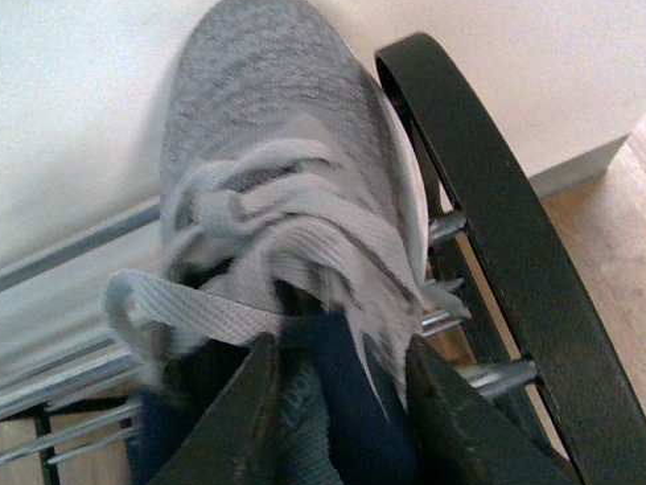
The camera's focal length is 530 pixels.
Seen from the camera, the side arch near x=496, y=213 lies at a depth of 13.5 cm.
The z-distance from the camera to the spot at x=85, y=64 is 19.0 cm.
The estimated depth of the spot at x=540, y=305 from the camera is 12.3 cm.
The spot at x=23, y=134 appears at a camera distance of 21.0 cm.
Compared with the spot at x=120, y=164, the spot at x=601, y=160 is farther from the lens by 36.6 cm.
